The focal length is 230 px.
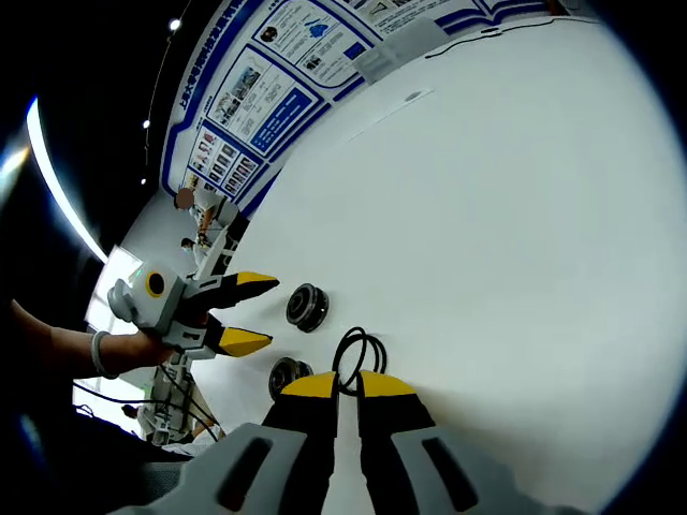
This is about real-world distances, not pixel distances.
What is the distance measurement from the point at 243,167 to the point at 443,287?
3326 millimetres

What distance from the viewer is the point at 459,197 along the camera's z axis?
15.3cm

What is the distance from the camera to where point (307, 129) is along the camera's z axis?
7.064ft

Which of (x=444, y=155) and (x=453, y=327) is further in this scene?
(x=444, y=155)

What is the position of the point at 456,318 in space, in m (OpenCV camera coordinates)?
(0.060, 0.029, 0.114)

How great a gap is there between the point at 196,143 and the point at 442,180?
3.530 metres

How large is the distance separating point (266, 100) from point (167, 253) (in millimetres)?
3223

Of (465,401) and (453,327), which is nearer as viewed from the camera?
(465,401)

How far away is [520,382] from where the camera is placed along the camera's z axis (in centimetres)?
7.1

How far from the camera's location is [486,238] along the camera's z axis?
122 millimetres

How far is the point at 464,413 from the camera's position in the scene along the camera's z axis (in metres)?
0.082

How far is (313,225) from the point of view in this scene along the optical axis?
0.317 metres

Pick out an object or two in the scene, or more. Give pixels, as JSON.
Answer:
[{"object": "rings", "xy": [356, 349]}]

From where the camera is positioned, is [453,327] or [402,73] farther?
[402,73]

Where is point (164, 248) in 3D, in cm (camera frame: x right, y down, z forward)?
(-339.3, -31.2, 319.9)

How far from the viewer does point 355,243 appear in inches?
8.69

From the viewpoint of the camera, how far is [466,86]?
0.753 ft

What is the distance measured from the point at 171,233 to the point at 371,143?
4.522m
